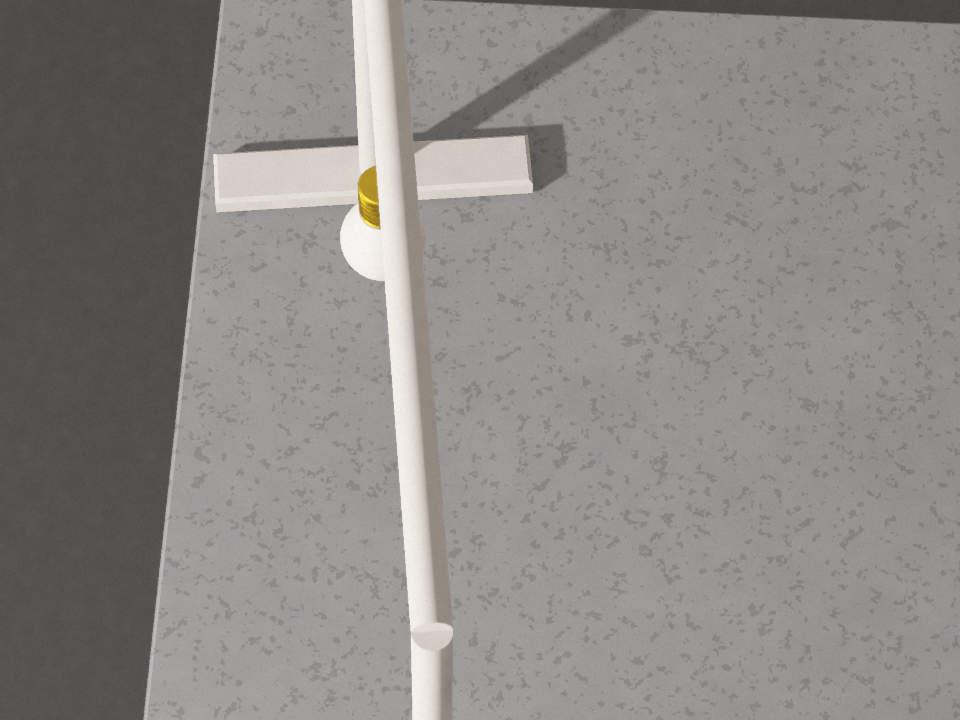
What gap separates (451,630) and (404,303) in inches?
4.58

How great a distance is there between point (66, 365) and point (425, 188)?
1082mm

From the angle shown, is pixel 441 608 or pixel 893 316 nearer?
pixel 441 608

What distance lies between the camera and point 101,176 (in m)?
2.624

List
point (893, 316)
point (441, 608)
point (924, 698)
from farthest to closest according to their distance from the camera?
1. point (893, 316)
2. point (924, 698)
3. point (441, 608)

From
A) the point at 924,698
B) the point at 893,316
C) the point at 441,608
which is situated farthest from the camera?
the point at 893,316

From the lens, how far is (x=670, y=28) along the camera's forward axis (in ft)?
5.137

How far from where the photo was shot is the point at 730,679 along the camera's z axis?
54.72 inches

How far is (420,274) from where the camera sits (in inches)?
39.41

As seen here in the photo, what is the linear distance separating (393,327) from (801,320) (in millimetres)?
527

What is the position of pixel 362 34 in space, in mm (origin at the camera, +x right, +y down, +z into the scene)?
(-55, -152, 1395)

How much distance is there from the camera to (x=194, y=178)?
2624 millimetres

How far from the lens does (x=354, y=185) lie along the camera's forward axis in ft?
4.931

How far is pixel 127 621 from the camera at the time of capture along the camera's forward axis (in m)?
2.420

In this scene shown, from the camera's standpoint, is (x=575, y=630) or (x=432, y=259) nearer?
(x=575, y=630)

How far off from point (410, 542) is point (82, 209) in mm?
1697

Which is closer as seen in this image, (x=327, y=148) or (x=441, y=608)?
(x=441, y=608)

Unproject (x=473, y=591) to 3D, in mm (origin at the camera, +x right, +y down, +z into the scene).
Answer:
(-3, 109, 1410)

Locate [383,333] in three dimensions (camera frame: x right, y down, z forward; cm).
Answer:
(-4.8, -1.3, 147.6)

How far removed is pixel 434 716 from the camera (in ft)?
3.242

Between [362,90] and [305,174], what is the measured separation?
0.274 ft

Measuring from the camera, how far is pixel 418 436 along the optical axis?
0.969 meters

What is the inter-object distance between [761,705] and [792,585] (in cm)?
6.3
